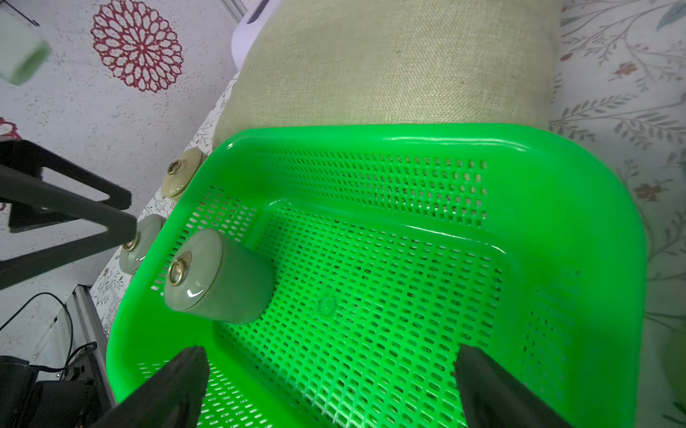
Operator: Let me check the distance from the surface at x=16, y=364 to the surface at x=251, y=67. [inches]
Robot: Roughly 17.3 inches
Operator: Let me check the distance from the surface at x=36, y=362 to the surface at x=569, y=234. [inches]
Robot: Roughly 34.0 inches
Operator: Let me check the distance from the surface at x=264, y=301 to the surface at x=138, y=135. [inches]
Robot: Roughly 22.2 inches
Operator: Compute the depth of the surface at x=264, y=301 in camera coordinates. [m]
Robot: Roughly 0.300 metres
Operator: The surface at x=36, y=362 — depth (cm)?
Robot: Roughly 51.3 centimetres
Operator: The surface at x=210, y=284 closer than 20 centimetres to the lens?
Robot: No
